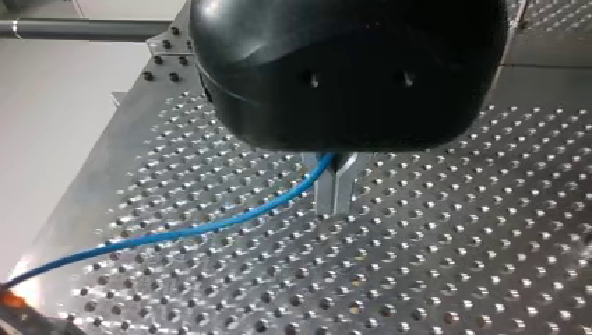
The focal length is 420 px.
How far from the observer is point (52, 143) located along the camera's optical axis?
1402 millimetres

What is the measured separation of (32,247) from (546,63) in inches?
20.00

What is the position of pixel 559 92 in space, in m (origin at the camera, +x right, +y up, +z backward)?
(0.249, 0.081, -0.409)

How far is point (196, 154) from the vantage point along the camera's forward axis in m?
0.388

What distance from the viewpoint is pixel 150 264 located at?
318mm

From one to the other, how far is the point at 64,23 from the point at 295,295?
543mm

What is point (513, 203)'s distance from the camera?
330 mm

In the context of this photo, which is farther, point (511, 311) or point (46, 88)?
point (46, 88)

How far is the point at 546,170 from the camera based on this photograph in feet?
1.144

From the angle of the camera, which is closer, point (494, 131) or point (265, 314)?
point (265, 314)

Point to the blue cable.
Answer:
(210, 225)

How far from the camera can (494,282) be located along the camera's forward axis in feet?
0.961

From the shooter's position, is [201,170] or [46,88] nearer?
[201,170]

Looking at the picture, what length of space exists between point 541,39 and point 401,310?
361mm

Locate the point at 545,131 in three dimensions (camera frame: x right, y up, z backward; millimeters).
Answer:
(218, 40, -378)

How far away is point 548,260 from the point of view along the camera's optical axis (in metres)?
0.301

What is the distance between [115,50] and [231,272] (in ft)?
5.536

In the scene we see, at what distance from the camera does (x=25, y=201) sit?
4.112 ft
